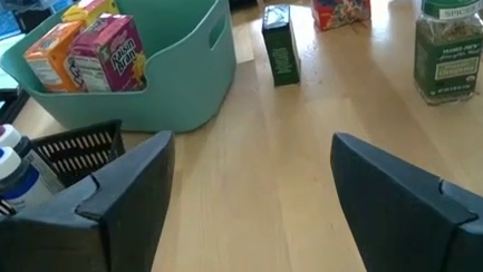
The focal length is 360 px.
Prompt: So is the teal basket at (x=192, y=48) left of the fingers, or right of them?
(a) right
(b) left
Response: (b)

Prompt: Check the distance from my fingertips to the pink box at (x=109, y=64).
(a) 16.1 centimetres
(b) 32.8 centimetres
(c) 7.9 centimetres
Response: (b)

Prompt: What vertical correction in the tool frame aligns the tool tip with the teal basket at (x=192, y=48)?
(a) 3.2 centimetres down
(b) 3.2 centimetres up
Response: (a)

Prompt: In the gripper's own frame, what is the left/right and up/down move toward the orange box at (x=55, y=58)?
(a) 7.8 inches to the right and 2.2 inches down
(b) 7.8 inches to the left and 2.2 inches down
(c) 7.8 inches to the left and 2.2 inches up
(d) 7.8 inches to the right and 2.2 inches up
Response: (b)

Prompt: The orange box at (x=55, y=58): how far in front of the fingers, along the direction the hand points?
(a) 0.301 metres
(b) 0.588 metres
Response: (a)

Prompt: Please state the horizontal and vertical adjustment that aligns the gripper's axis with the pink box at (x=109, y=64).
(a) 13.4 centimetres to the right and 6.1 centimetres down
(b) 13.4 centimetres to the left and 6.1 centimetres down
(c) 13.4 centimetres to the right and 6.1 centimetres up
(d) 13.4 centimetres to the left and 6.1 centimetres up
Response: (b)

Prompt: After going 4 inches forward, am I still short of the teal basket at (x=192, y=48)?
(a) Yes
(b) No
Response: (a)

